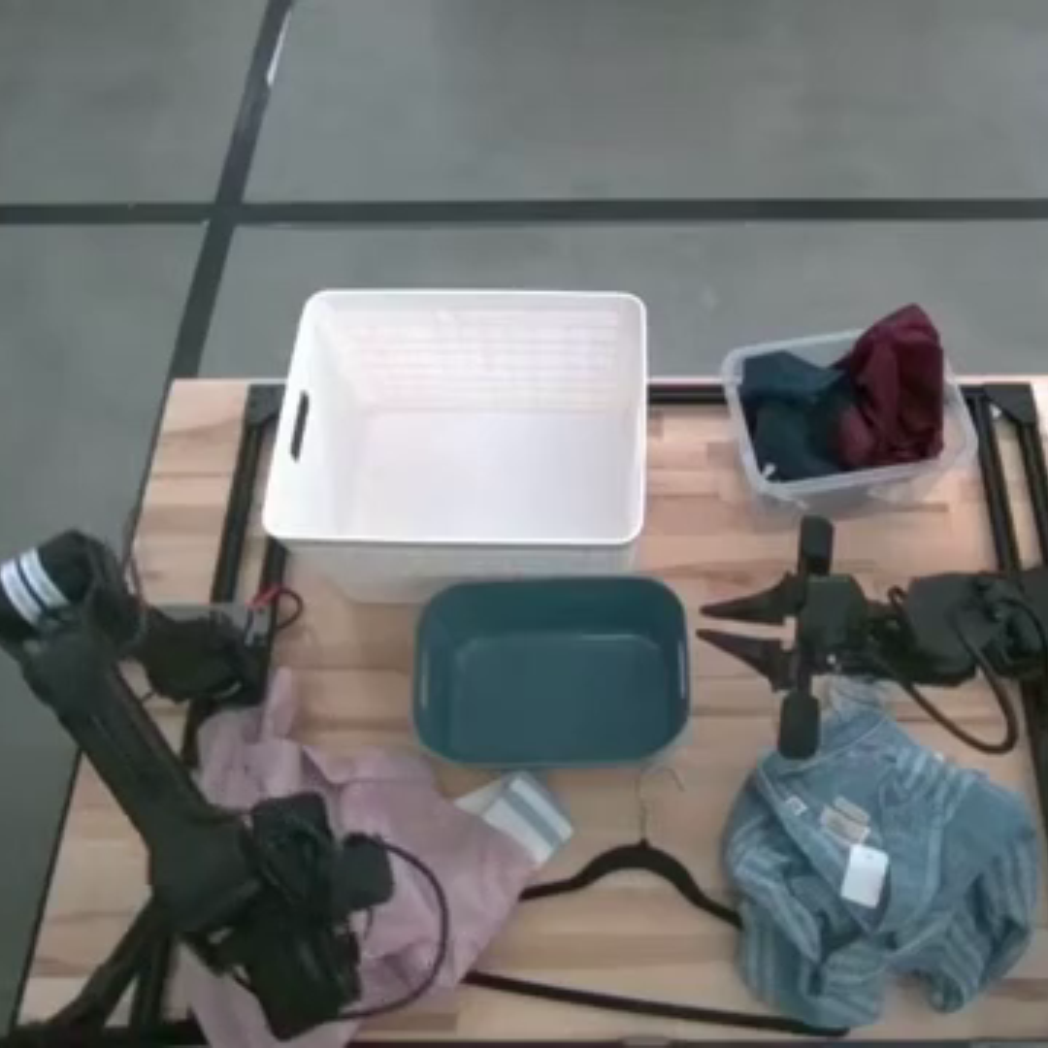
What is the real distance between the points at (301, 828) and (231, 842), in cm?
19.0
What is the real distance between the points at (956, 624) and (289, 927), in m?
0.526
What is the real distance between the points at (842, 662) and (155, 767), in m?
0.484
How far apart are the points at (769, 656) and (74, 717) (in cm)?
49.5
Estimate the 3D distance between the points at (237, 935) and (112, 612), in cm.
24.9
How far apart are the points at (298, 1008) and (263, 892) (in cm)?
8.5
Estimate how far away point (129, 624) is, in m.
0.771
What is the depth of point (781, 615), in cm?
76.3
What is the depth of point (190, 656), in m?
0.887
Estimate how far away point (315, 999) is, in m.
0.662
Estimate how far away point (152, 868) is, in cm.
63.1
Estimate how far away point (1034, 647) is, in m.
0.694
